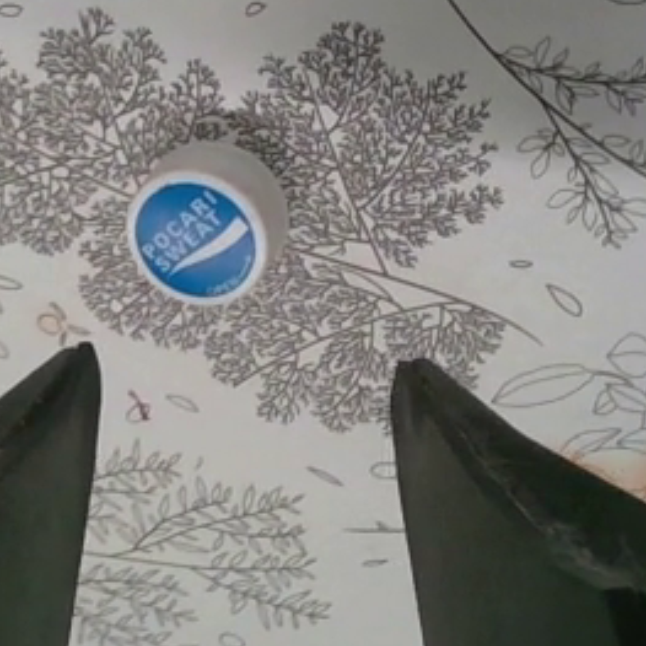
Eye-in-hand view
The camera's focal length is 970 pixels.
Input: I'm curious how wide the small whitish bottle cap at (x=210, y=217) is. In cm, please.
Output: 2.8 cm.
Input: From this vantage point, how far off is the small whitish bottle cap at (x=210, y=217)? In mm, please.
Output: 183 mm.
